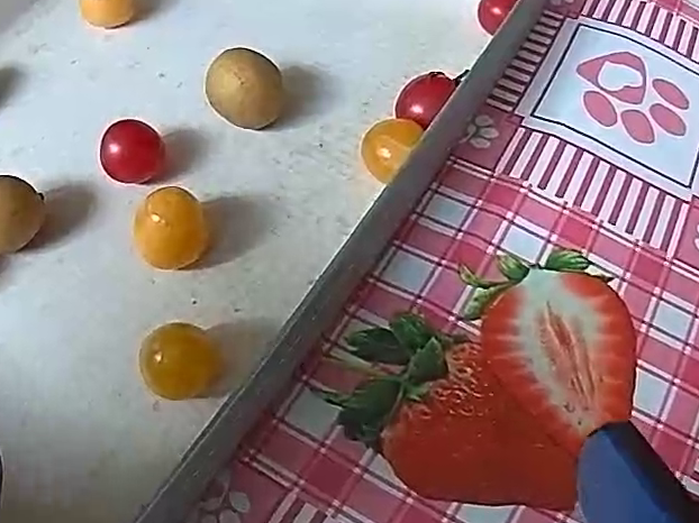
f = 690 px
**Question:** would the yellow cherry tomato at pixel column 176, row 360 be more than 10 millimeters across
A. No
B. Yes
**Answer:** B

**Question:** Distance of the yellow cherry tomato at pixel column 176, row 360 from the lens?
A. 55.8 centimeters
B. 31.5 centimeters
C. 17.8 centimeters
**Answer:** C

